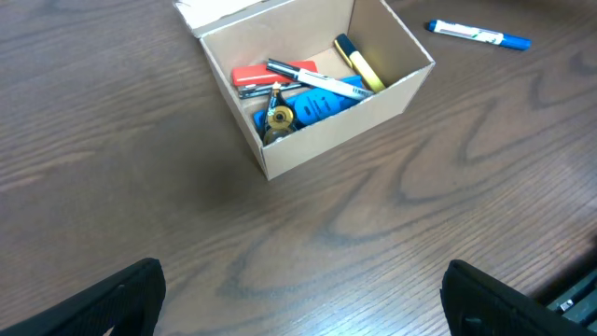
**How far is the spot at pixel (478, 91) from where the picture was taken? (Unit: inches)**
15.7 inches

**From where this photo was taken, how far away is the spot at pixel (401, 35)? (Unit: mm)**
312 millimeters

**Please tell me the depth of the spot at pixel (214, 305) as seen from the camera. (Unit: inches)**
12.1 inches

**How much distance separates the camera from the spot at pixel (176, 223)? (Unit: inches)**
13.2 inches

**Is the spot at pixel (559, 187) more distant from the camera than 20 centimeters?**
yes

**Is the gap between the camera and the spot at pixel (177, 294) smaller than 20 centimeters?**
no

